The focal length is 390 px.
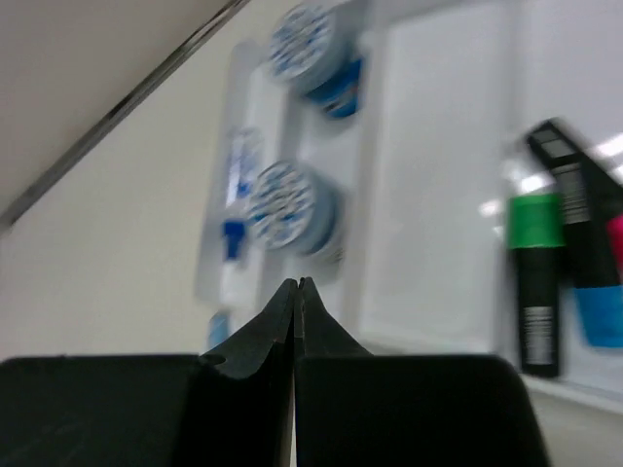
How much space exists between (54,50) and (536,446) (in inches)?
24.76

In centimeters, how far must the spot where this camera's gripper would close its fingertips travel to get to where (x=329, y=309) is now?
16.5

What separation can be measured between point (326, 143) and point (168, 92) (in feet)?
0.93

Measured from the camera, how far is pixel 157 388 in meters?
0.03

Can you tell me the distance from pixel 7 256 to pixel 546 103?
0.91m

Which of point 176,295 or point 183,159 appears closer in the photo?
point 176,295

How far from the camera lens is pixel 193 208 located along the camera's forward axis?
433 millimetres

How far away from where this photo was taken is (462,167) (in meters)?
0.26

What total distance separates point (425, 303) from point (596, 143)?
0.14 m

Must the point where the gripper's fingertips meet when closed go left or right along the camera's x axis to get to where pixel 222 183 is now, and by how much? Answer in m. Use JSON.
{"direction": "left", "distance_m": 0.081}

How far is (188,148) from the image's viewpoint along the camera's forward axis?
457 millimetres

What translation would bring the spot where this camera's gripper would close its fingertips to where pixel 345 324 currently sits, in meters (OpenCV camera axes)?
(0.027, 0.043, 0.122)

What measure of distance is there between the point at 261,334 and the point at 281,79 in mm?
238

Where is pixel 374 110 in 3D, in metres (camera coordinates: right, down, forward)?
(0.047, -0.097, 0.294)

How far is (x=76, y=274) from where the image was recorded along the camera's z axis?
0.56 meters

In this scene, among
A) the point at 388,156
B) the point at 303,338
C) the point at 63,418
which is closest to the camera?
the point at 63,418

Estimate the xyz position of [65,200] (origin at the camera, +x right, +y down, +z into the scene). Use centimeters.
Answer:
(-41.0, -5.9, 63.0)

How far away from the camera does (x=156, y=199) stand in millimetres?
477

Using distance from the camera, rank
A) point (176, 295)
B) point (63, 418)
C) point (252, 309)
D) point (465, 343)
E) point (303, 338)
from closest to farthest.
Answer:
1. point (63, 418)
2. point (303, 338)
3. point (465, 343)
4. point (252, 309)
5. point (176, 295)

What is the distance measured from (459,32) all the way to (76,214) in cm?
58.6

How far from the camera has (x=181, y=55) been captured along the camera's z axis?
0.51 m

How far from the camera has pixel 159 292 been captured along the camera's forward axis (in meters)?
0.44

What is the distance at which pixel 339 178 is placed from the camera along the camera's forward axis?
1.058ft

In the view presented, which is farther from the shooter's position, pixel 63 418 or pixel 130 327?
pixel 130 327

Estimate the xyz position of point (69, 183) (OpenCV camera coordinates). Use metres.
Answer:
(-0.404, -0.088, 0.631)

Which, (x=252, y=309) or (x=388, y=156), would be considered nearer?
(x=388, y=156)

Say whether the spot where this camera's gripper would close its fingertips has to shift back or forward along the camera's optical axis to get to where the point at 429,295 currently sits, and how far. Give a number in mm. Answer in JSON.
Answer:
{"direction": "forward", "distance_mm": 114}
